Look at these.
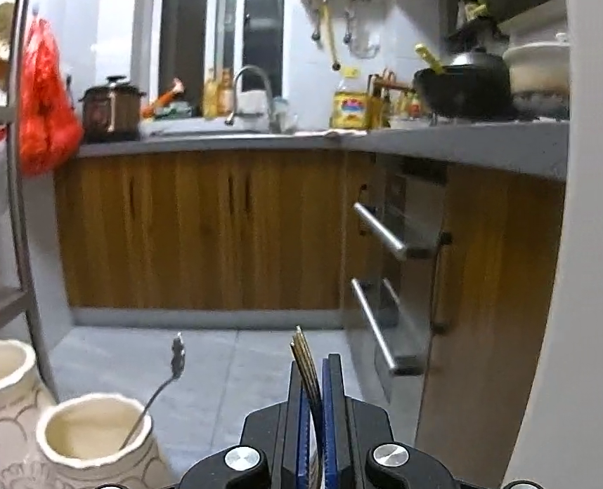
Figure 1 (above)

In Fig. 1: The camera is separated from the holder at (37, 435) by 0.2 m.
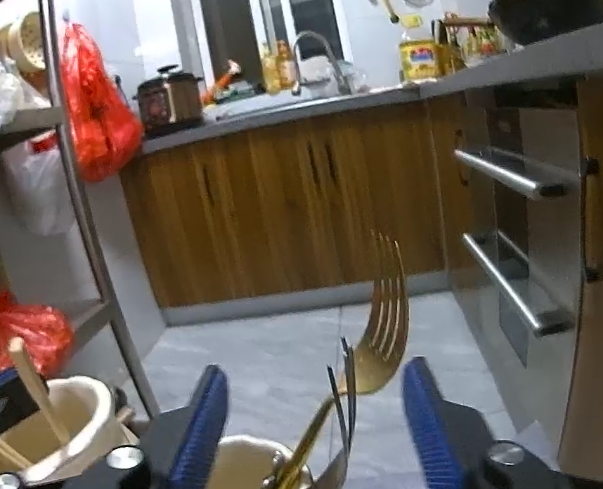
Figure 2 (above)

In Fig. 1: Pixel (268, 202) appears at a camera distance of 1.6 m.
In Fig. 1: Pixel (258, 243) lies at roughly 1.7 m from the camera.
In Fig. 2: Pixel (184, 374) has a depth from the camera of 1.4 m.
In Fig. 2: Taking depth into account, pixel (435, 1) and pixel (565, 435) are 1.9 m apart.
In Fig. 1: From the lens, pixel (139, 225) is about 1.6 m away.
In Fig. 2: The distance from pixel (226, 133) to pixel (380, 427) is 1.1 m.
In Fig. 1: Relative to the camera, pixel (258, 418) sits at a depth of 0.1 m.
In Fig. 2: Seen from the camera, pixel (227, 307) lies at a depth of 1.7 m.
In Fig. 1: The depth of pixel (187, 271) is 1.7 m.
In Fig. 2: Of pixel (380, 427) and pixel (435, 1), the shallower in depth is pixel (380, 427).
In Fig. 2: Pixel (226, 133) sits 1.5 m from the camera.
